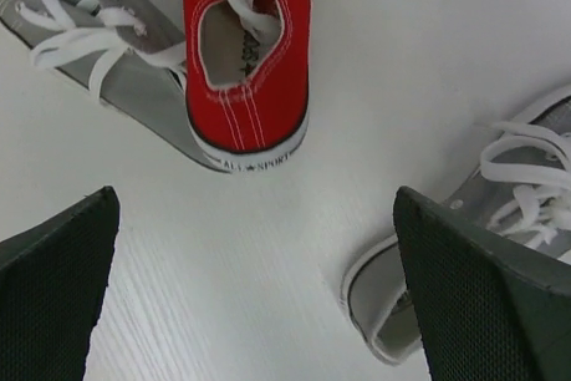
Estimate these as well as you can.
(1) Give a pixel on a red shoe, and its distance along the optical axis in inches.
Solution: column 244, row 18, 9.5 inches
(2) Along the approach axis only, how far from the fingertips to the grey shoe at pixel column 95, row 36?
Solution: 5.7 inches.
